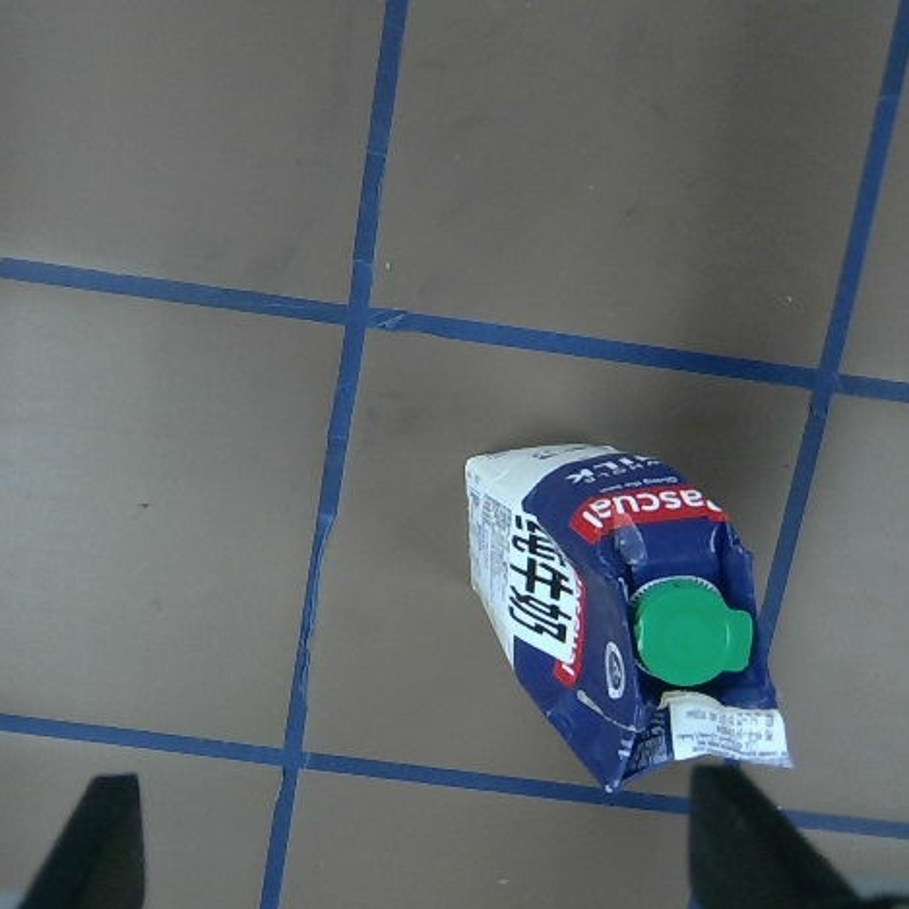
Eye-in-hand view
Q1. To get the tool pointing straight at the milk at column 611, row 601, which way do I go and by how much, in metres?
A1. 0.071 m right and 0.002 m up

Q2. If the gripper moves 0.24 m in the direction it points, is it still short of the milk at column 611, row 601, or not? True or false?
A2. false

